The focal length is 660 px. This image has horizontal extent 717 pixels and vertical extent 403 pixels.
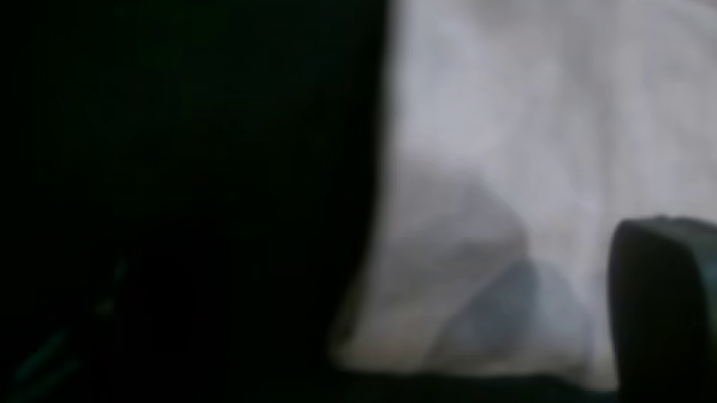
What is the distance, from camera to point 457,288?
0.407 ft

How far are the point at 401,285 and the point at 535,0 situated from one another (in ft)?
0.218

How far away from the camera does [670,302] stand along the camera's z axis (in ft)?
0.264

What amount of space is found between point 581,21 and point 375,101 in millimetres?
49

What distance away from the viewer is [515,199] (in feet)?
0.428

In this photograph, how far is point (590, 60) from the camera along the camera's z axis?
14.0 centimetres

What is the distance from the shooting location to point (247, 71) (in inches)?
5.02

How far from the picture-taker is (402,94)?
0.425 ft

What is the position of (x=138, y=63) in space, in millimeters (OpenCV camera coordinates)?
(-38, -24, 124)

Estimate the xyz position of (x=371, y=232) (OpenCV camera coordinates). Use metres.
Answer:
(0.003, 0.006, 0.125)

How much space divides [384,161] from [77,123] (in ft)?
0.174

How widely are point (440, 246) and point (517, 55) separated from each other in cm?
4.3

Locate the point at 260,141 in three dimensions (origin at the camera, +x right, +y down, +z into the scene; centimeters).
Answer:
(-1.7, -1.1, 12.6)

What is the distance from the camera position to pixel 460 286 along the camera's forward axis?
0.124 m

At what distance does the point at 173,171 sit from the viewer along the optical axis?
0.122 m

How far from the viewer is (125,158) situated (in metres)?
0.121

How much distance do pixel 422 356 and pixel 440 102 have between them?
0.163 ft

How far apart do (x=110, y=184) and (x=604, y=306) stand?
0.319 ft
